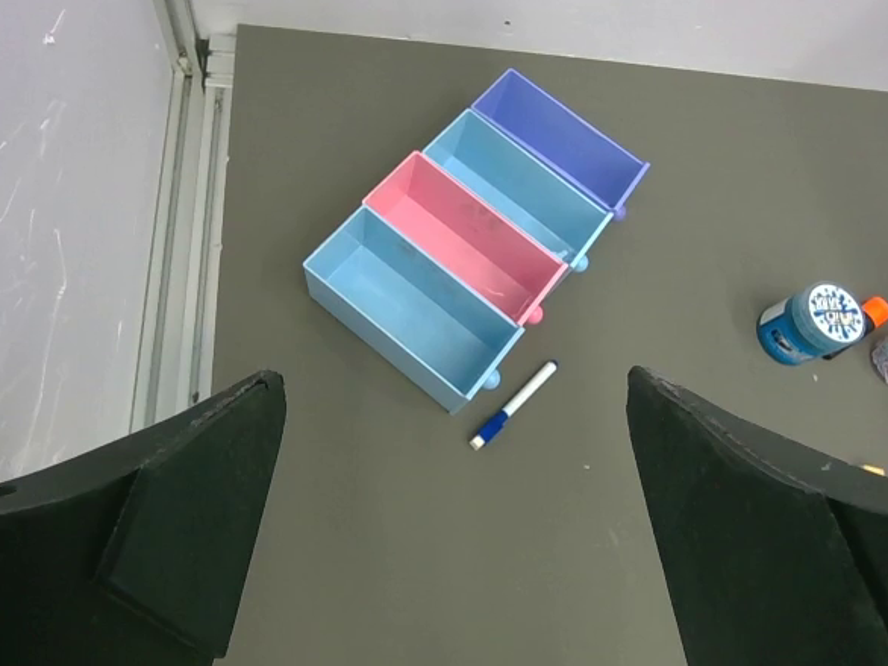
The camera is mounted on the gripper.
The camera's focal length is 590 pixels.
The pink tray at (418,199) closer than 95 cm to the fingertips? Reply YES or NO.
YES.

